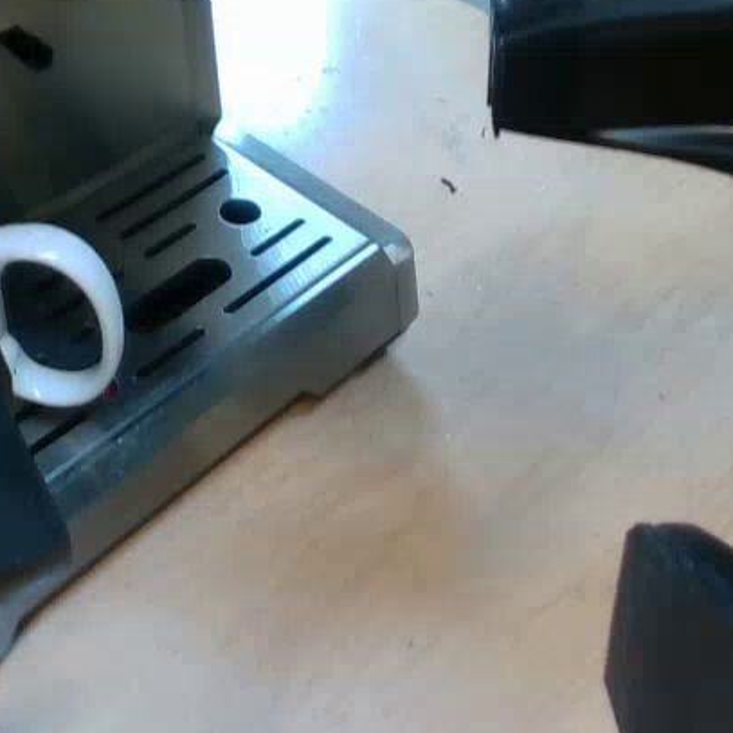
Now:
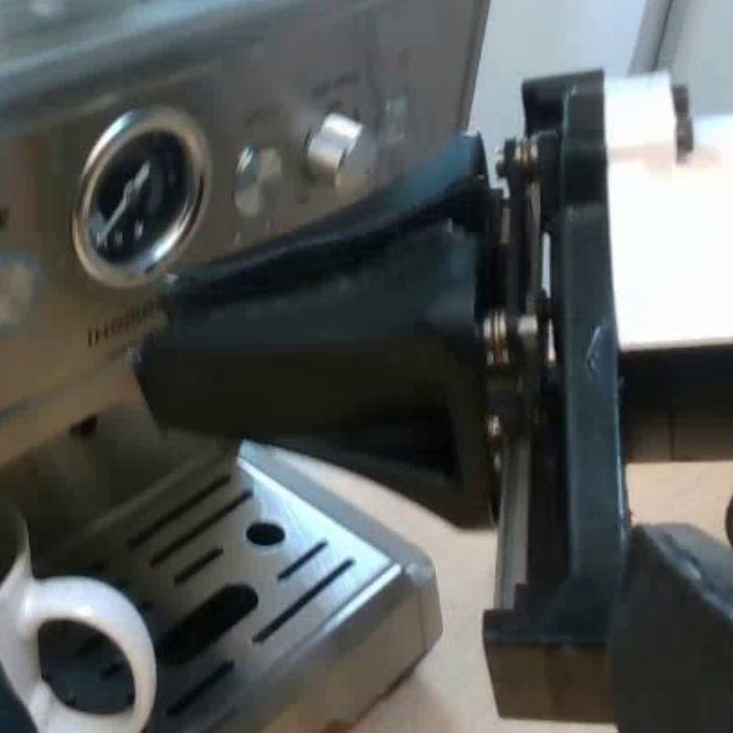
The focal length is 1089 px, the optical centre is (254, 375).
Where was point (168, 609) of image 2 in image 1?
[138, 281]
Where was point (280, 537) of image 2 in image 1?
[255, 214]
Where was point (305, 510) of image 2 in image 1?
[281, 190]
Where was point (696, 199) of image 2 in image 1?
out of view
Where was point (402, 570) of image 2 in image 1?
[379, 248]
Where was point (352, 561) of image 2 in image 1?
[328, 238]
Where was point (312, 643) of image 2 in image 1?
[285, 315]
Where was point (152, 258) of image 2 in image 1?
out of view
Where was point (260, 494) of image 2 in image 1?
[235, 173]
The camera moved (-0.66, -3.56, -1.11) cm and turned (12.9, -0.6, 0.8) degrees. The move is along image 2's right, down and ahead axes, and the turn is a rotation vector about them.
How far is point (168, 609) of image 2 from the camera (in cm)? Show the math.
Match in image 1: (138, 281)
Lens distortion: small
Without the rotation = (138, 281) rotated by (-12.9, 0.6, -0.8) degrees = (149, 529)
Parallax in y = 529 - 609 = -80 px
Pixels from centre = 529 - 375 = 154 px
Depth = (focal length * move down - pixels from centre * move ahead) / parallax = (1089 * (-3.56) - 154 * (-1.11)) / (-80) = (-3876.84 - (-170.94)) / (-80) = -3705.9 / (-80) = 46.3 cm
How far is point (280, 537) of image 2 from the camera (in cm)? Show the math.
Match in image 1: (255, 214)
Lens distortion: small
Without the rotation = (255, 214) rotated by (-12.9, 0.6, -0.8) degrees = (266, 460)
Parallax in y = 460 - 537 = -77 px
Pixels from centre = 460 - 375 = 85 px
Depth = (focal length * move down - pixels from centre * move ahead) / parallax = (1089 * (-3.56) - 85 * (-1.11)) / (-77) = (-3876.84 - (-94.35)) / (-77) = -3782.49 / (-77) = 49.1 cm
